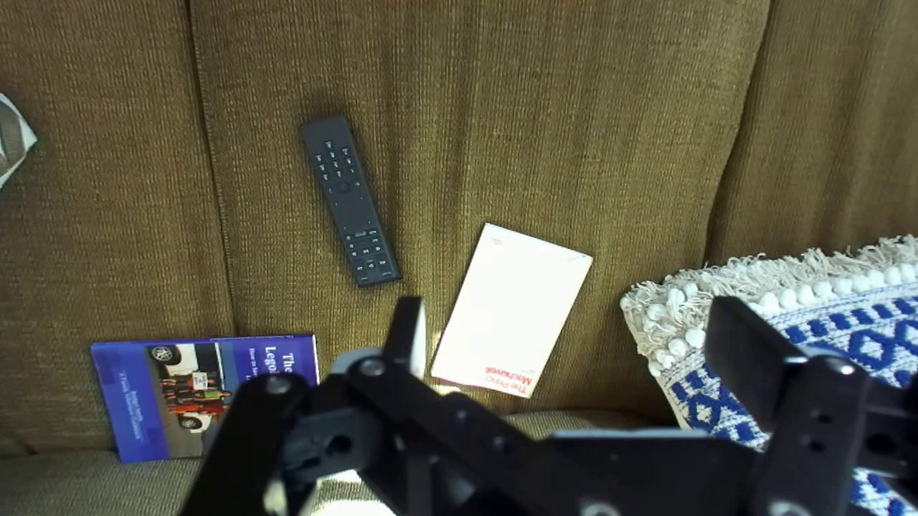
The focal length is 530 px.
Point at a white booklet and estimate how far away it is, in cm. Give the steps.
Location: (513, 311)
Opposite edges: (457, 296), (559, 335)
Apparent span = √((559 − 457)² + (335 − 296)²) = 109 px
Physical span ≈ 12.6 cm
Distance = focal length × physical span ÷ apparent span = 530 × 12.6 ÷ 109 = 61.3 cm
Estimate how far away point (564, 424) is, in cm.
63.1
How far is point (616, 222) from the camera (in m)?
0.562
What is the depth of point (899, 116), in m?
0.549
